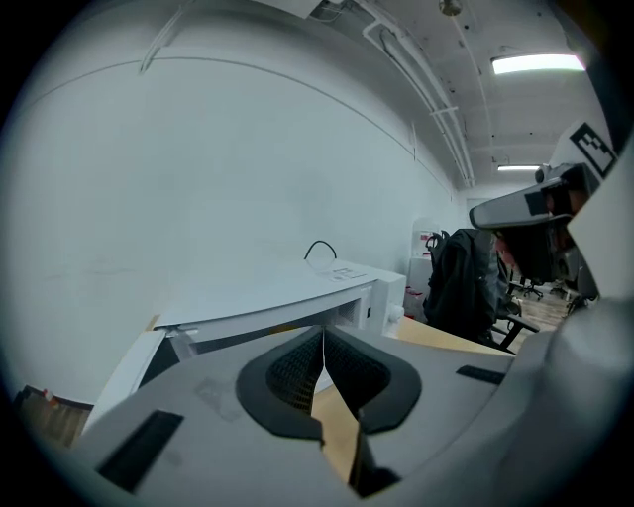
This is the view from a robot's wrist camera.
Estimate the camera's range to point (369, 254). Answer: 117.7 cm
checking depth order, point (267, 227) or point (355, 121) nearer the camera? Answer: point (267, 227)
Please tell me the depth of point (340, 135) as seen from the camera. Answer: 86.1 cm
